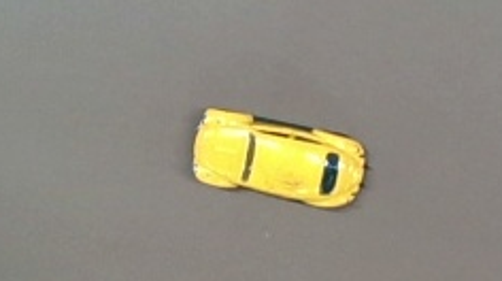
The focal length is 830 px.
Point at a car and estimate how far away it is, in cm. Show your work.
Position in the image: (279, 158)
Edges: (195, 143), (364, 176)
Size in pixels = sqrt((364 - 195)^2 + (176 - 143)^2) = 172 px
Physical size: about 10.5 cm
Depth = focal length * physical size / size in pixels = 830 * 10.5 / 172 = 50.7 cm
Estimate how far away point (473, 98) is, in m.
0.513
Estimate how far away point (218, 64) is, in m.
0.520
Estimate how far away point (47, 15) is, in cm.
52.2
